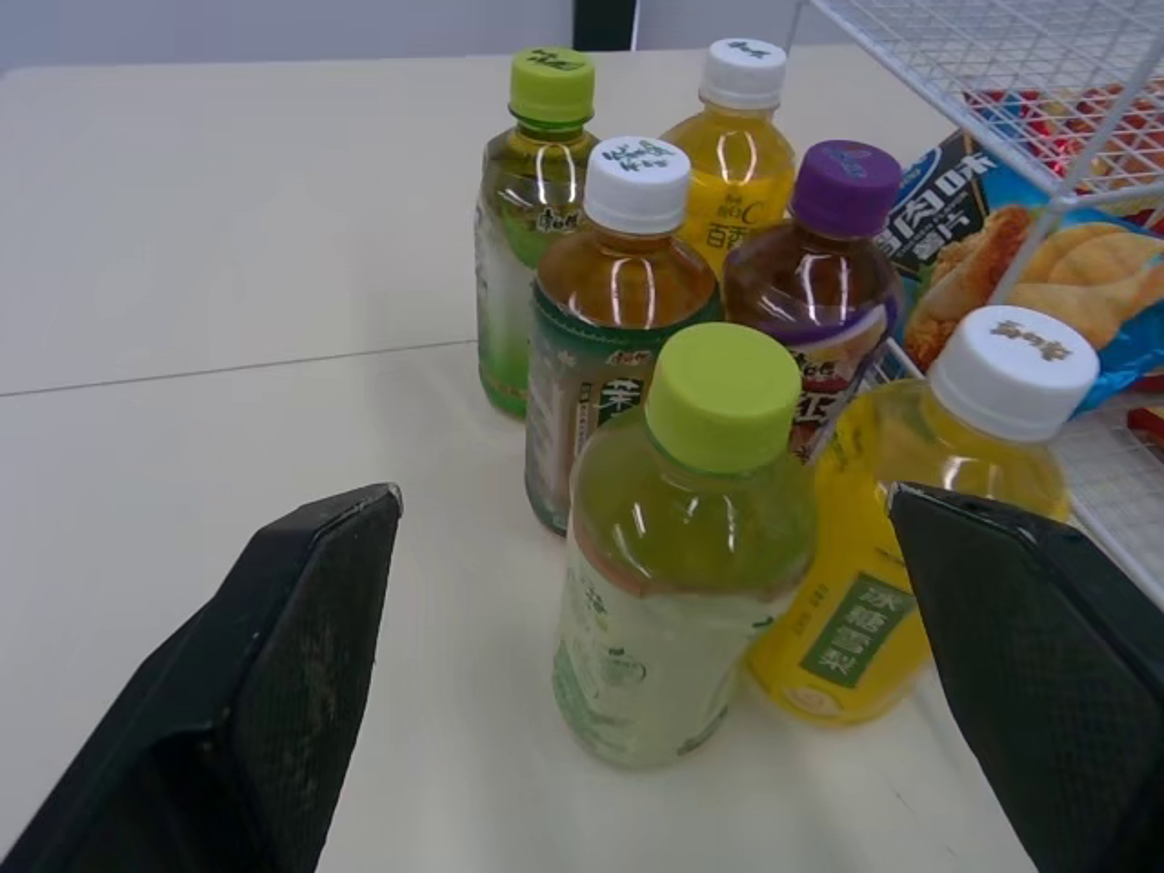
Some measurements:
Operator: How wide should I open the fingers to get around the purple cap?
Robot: 2.8 cm
